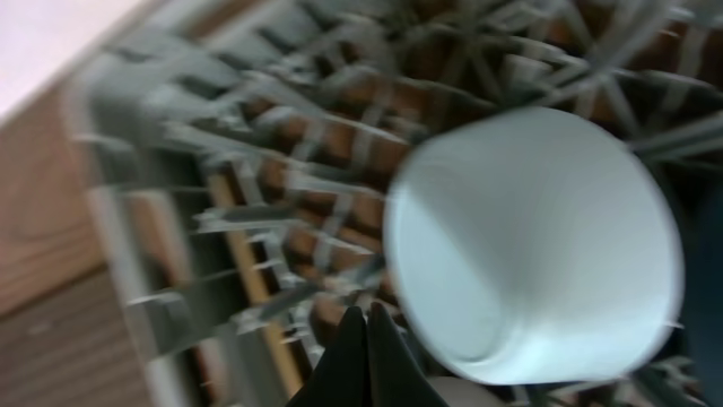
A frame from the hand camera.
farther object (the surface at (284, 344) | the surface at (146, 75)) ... the surface at (284, 344)
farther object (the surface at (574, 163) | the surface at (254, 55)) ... the surface at (254, 55)
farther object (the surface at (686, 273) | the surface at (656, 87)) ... the surface at (656, 87)
